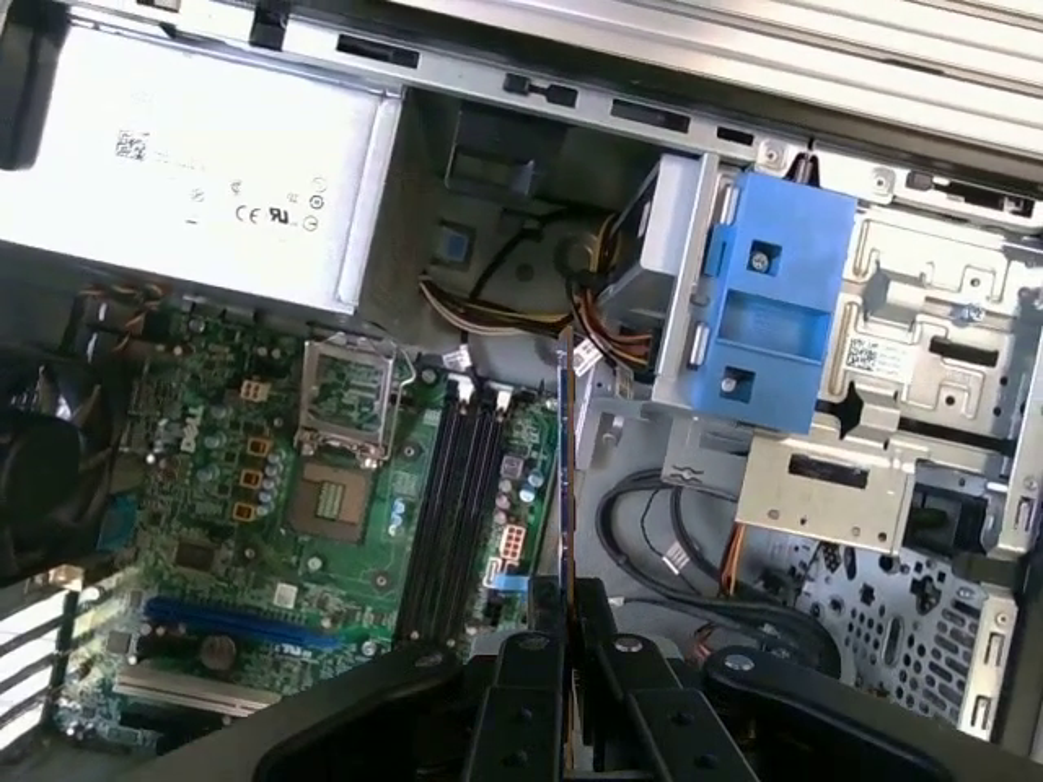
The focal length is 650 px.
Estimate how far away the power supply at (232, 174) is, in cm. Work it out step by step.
Real span ≈ 11.4 cm
Edges: (43, 132), (377, 206)
Span in the image = √((377 - 43)² + (206 - 132)²) = 342 px
Depth = focal length × real span / span in the image = 650 × 11.4 / 342 = 21.7 cm
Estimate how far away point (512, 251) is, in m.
0.372
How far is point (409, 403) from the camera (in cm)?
36.0
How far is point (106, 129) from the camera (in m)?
0.215
